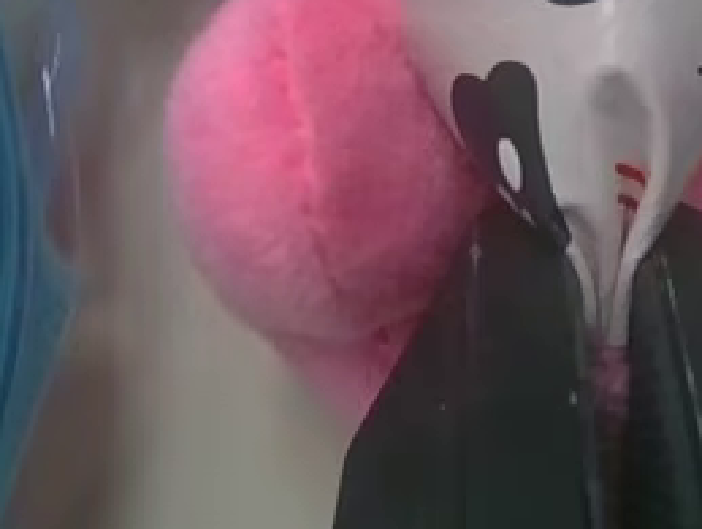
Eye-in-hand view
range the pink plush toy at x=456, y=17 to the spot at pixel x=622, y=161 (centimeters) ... 2.0
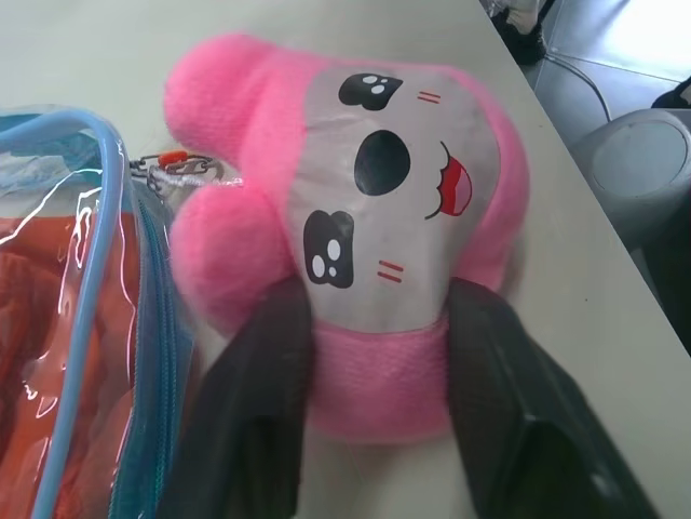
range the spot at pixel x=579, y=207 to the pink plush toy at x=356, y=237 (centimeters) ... 12.6
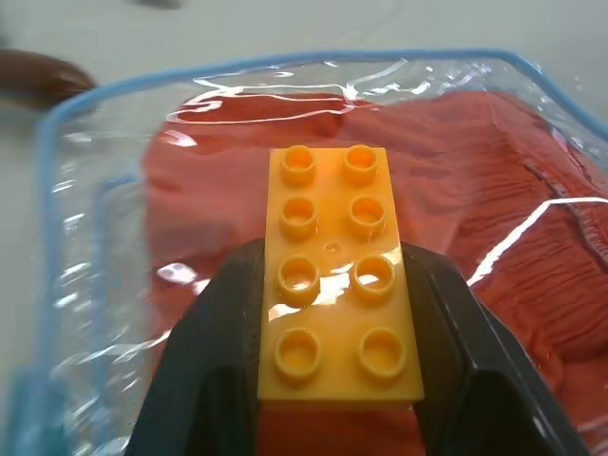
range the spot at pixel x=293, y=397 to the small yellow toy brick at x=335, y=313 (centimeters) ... 1.8
